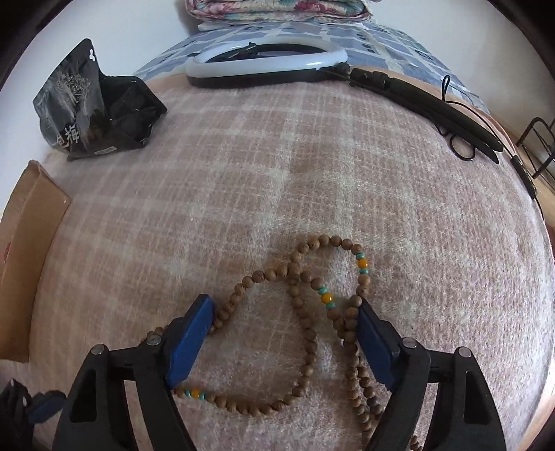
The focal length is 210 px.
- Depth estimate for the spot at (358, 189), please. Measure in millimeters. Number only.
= 134
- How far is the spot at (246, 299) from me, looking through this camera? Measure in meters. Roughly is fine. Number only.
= 0.11
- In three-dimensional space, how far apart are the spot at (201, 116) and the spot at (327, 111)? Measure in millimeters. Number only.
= 126
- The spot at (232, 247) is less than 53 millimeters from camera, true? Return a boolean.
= False
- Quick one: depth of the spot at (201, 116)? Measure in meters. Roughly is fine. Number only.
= 0.18
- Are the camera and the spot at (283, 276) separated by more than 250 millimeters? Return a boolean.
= False
